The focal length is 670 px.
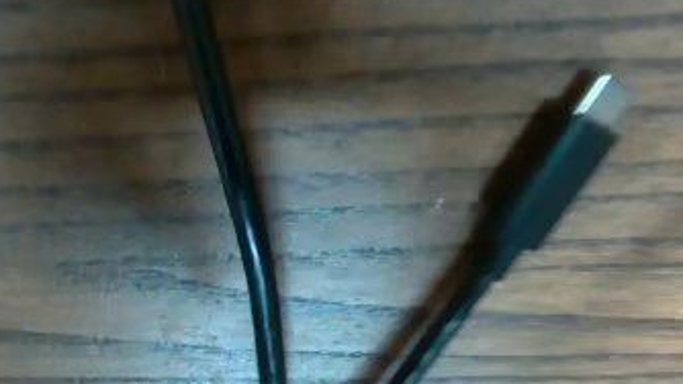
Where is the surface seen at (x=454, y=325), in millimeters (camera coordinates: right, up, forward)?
(20, -24, 119)

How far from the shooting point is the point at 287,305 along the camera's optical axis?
0.376 feet

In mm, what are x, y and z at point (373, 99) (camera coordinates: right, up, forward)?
(5, 14, 101)

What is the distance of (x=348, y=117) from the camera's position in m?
0.10

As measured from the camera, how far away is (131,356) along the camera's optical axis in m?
0.12

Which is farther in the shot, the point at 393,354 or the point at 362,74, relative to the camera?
the point at 393,354

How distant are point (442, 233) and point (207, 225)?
1.52 inches

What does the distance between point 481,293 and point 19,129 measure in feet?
0.26

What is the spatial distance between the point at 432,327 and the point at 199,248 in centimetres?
4.4

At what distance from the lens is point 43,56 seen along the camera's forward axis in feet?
0.31

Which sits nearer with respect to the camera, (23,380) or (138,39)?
(138,39)

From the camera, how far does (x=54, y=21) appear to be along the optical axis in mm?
93

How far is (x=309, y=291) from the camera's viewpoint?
11.4cm

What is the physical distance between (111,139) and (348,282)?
4.5 centimetres

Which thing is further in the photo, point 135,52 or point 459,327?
point 459,327

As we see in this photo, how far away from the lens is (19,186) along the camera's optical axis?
0.10m

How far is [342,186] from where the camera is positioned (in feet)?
0.35

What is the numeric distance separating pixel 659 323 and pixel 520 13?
0.07 metres

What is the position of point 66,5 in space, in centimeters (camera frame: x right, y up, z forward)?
(-3.8, 2.6, 9.2)

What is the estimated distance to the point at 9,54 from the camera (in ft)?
0.31
